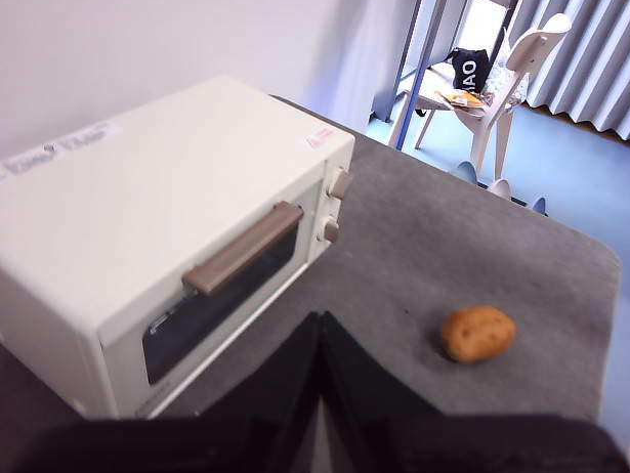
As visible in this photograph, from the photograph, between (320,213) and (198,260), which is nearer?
(198,260)

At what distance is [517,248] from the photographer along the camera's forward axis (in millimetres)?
762

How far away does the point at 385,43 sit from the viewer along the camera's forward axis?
4.964 ft

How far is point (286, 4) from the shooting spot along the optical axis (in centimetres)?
97.0

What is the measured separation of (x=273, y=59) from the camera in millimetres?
1024

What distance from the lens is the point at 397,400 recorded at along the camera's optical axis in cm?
8.3

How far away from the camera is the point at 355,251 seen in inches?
27.59

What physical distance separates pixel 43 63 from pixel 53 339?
0.414 metres

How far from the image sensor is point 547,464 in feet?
0.168

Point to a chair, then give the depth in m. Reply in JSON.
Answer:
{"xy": [531, 51], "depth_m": 1.593}

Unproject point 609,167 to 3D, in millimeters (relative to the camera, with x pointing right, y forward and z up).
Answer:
(1664, 2629, 392)

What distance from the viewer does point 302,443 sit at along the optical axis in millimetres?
95

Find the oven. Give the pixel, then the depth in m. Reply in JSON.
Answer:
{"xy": [158, 234], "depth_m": 0.377}

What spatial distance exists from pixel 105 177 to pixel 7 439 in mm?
265

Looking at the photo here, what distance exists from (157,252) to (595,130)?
3.304m

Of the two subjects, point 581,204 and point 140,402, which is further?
point 581,204

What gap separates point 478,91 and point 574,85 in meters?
1.368

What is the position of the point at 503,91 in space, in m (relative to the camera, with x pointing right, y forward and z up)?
(0.711, 1.755, 0.548)

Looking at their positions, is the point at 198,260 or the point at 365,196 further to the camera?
the point at 365,196
